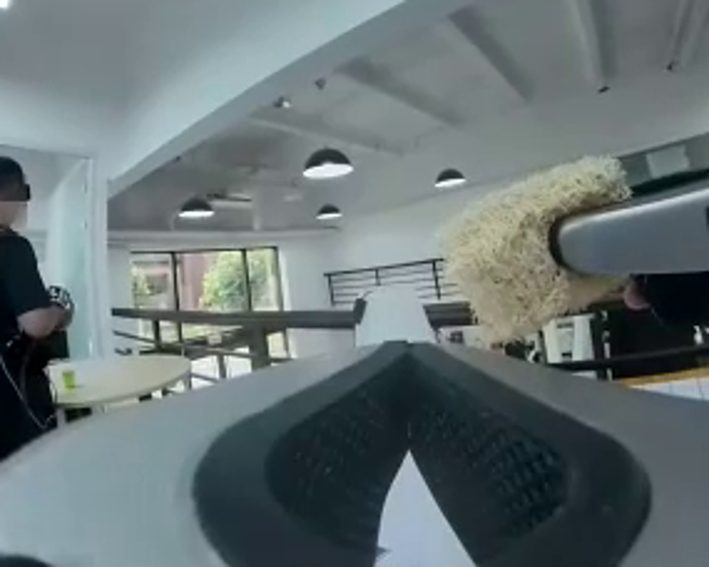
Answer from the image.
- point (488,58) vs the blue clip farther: Not in view.
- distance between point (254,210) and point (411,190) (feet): 10
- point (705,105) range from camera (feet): 14
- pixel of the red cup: Not in the image.
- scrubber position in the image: (533,252)
